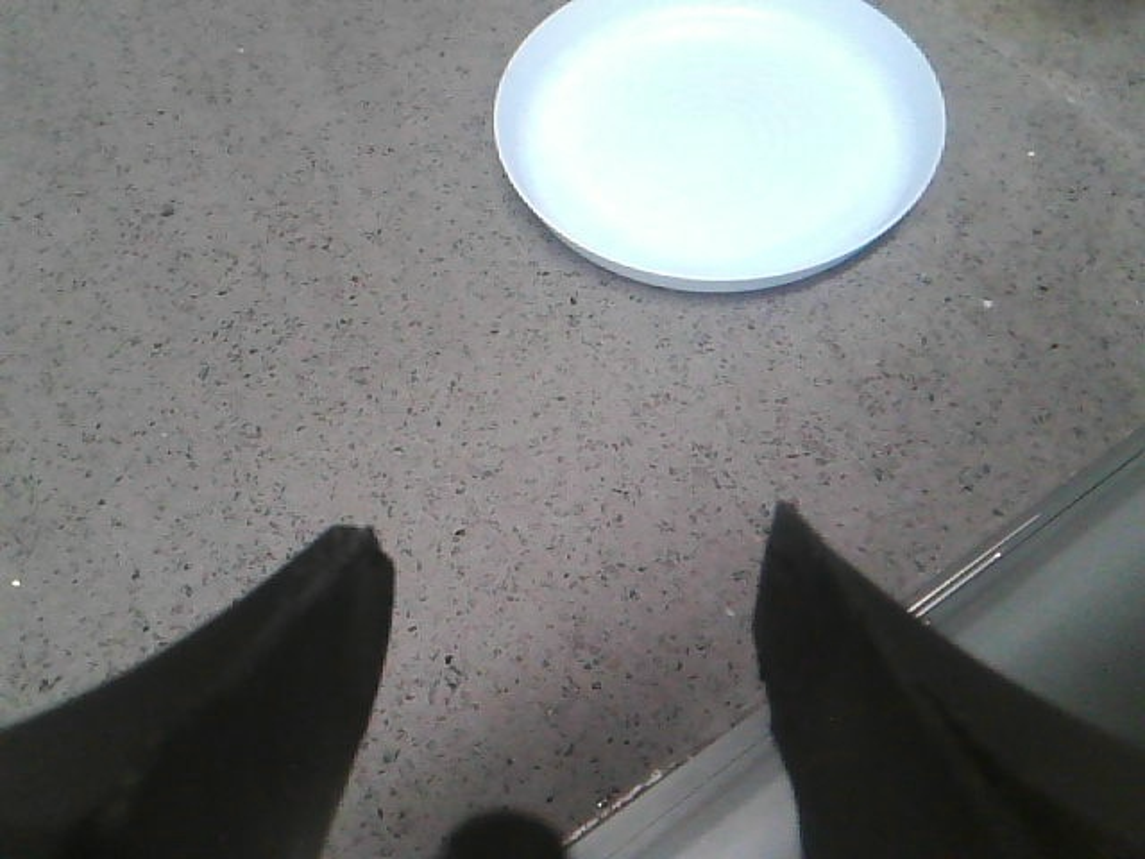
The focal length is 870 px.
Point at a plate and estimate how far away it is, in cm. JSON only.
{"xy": [709, 144], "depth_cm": 37.4}
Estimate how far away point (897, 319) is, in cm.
32.8
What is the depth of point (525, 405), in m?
0.320
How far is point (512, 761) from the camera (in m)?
0.259
